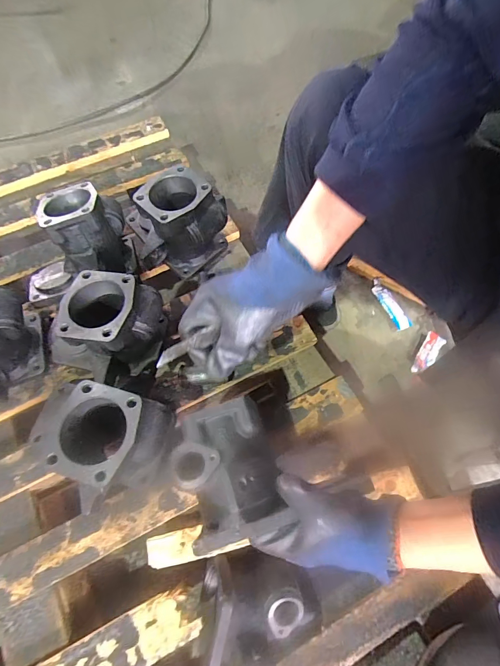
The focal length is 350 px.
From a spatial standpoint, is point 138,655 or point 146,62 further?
point 146,62

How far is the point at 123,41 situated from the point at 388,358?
1291 mm

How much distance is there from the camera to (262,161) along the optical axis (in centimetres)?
94.7

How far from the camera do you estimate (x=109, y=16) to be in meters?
1.111

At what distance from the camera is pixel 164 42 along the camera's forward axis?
1.217m

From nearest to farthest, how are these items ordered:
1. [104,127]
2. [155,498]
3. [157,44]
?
[155,498] → [104,127] → [157,44]

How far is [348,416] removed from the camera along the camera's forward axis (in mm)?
521

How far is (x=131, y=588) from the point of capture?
519 millimetres

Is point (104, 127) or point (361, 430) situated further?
point (104, 127)

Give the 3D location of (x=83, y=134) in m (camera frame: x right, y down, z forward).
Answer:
(-0.458, -0.550, 0.960)

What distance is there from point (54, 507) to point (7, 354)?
26.7 centimetres

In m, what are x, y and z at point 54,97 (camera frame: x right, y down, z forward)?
(-0.611, -0.738, 1.089)

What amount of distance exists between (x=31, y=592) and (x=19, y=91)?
1.304m

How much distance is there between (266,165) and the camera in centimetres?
94.7

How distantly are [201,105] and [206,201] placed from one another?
0.670m

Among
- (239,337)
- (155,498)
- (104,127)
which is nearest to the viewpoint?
(239,337)

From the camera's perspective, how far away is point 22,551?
448 millimetres

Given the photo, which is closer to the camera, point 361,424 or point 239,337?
point 239,337

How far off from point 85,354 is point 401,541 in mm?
478

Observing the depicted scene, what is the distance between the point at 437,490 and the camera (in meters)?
0.590

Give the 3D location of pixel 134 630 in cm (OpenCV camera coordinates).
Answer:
(-13.9, 35.7, 41.6)

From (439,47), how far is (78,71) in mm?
1227

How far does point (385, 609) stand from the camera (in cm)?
42.4
